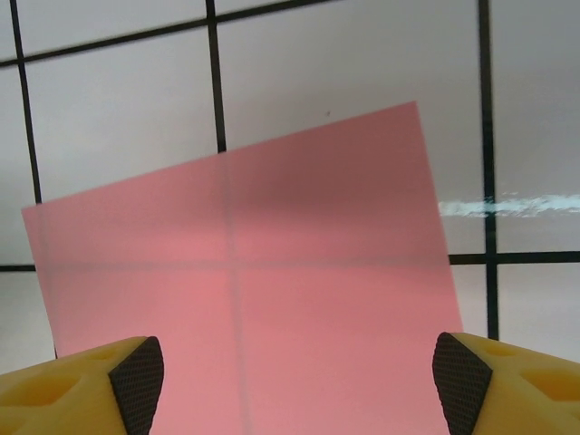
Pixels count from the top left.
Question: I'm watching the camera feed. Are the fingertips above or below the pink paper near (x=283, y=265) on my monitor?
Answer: below

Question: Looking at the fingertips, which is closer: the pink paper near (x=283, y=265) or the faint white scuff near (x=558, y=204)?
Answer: the pink paper

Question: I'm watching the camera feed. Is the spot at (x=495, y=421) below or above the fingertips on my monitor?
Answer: below

